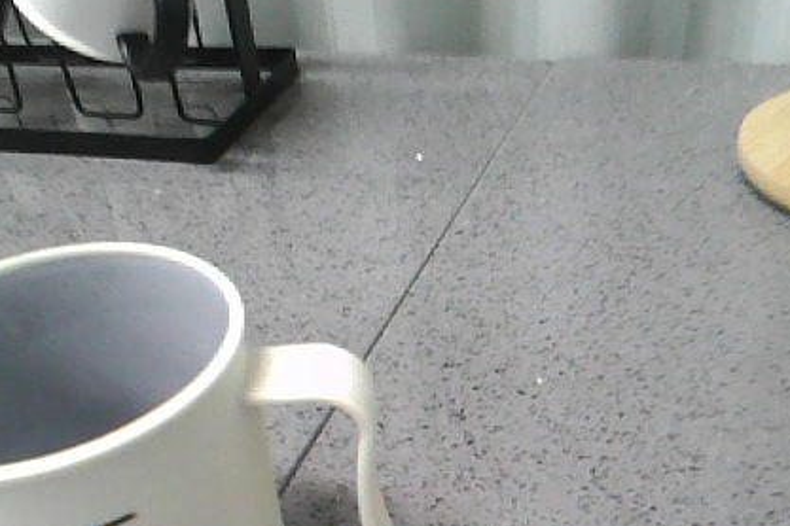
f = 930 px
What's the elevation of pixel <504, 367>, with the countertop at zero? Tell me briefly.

Its height is 0.0 cm.

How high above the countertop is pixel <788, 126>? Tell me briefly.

Its height is 1.5 cm.

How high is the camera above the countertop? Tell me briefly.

The camera is at 20.2 cm.

